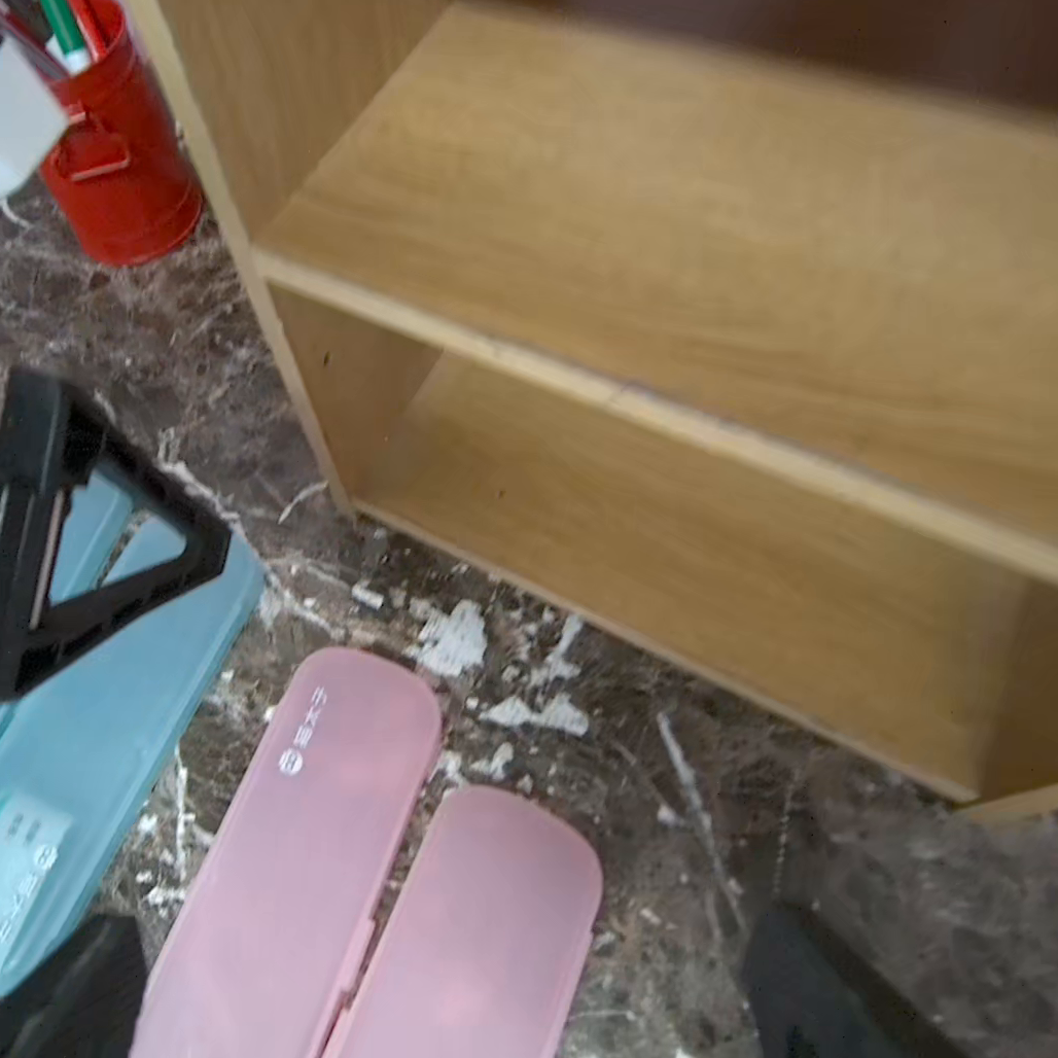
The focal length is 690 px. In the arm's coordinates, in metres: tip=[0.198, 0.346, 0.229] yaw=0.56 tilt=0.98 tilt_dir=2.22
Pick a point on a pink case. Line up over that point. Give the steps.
Pink case: at (443, 1043)
Where the gripper would land: (497, 970)
Offset right in the picture ≈ -0.022 m
Offset up in the picture ≈ -0.023 m
Picture right, in the arm's axes = (cos(yaw), sin(yaw)) = (cos(0.56), sin(0.56)) = (0.847, 0.531)
Picture up, in the arm's axes = (-sin(yaw), cos(yaw)) = (-0.531, 0.847)
Move = offset right × picture right + offset up × picture up = -0.022 × (0.847, 0.531) + (-0.023) × (-0.531, 0.847) = (-0.006, -0.031) m
Target = tip + move = (0.198, 0.346) + (-0.006, -0.031) = (0.192, 0.315) m
Length of the move = √((-0.006)² + (-0.031)²) = 0.032 m
Lined up before moving (within 0.02 m)? 0.032 ≥ 0.02, so no
